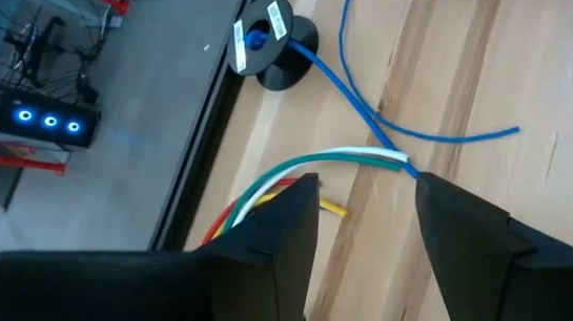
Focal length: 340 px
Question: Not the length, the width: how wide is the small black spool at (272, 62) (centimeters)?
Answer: roughly 7.2 cm

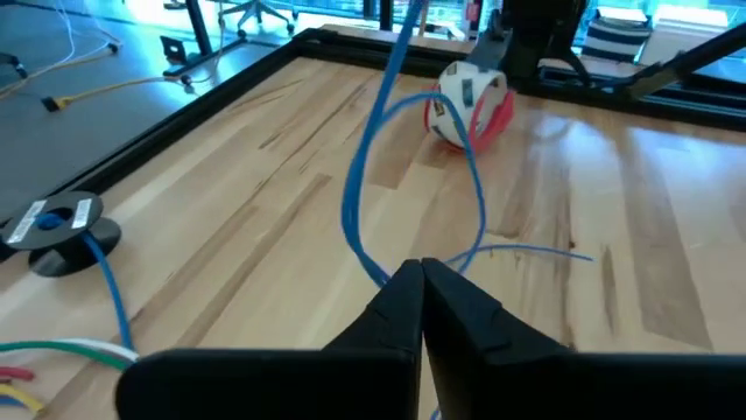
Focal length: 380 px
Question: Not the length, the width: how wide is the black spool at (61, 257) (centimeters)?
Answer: roughly 7.8 cm

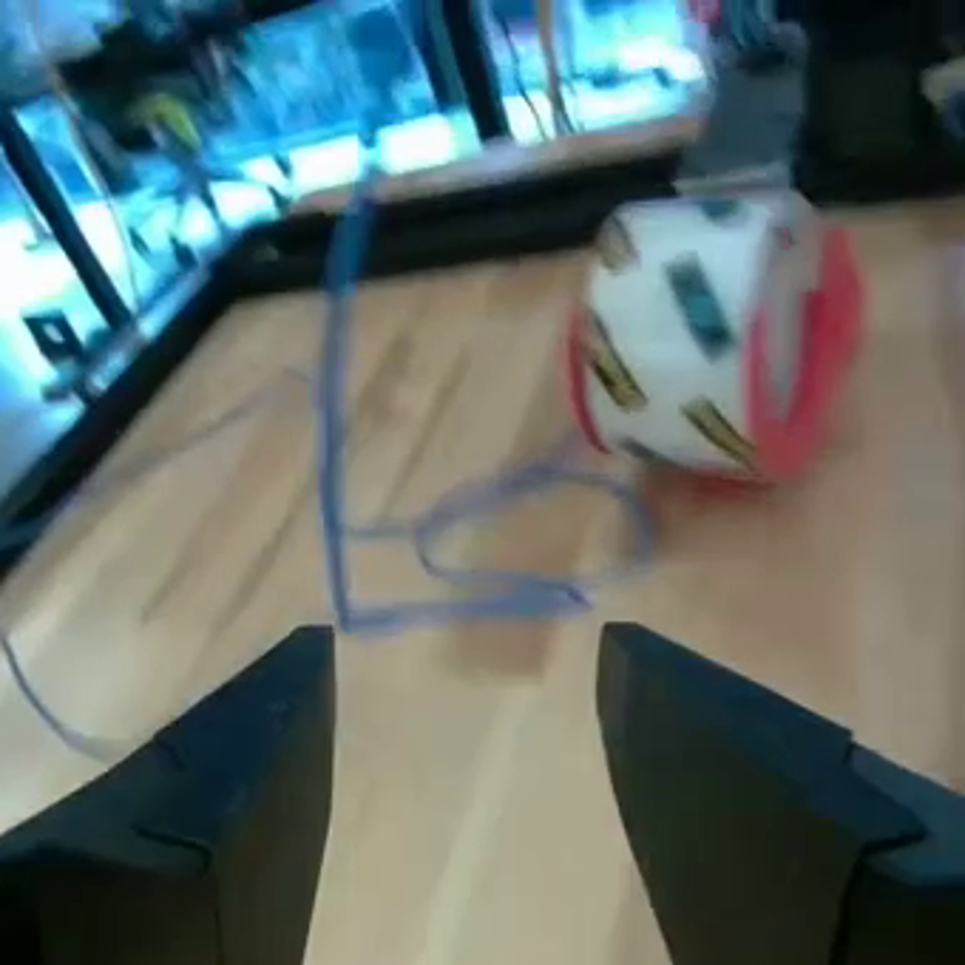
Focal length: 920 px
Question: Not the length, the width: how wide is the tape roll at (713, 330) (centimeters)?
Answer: roughly 7.9 cm

